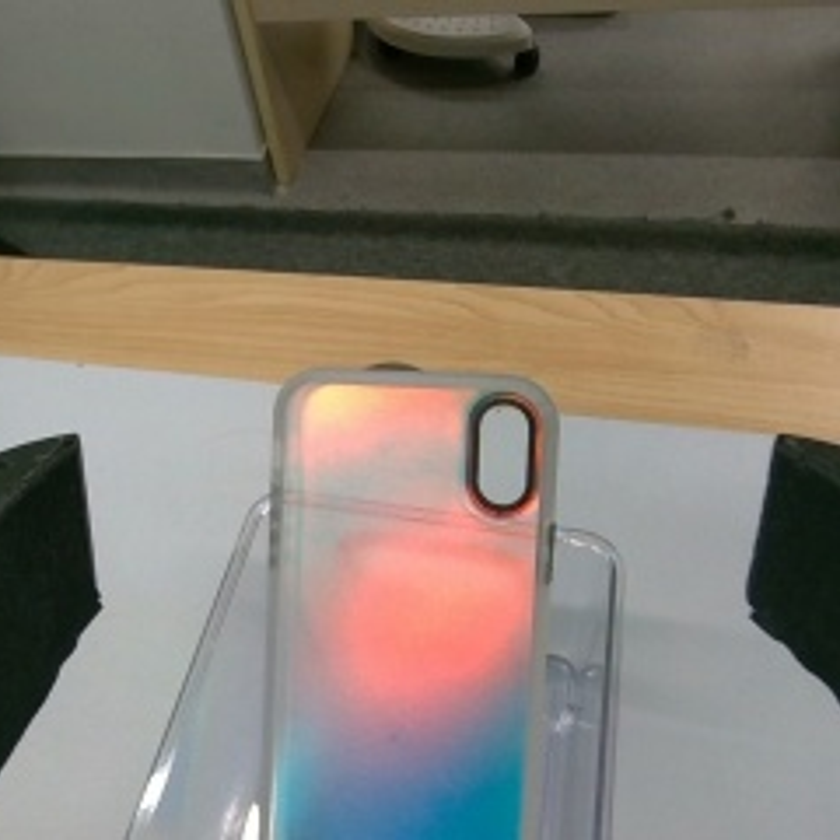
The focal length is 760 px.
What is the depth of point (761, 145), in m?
1.42
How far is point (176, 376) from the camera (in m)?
0.35
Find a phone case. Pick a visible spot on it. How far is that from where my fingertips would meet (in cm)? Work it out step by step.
Where the fingertips would meet: pixel (411, 463), depth ≈ 11.2 cm
Phone case: pixel (411, 477), depth ≈ 19.9 cm
Ahead = object depth − fingertip depth = 19.9 − 11.2 = 8.7 cm
Right of the fingertips ≈ 0.7 cm
Down from the fingertips ≈ 0.9 cm
Distance = √(ahead² + right² + down²) = √(8.7² + 0.7² + 0.9²) = 8.8 cm
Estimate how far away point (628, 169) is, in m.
1.43
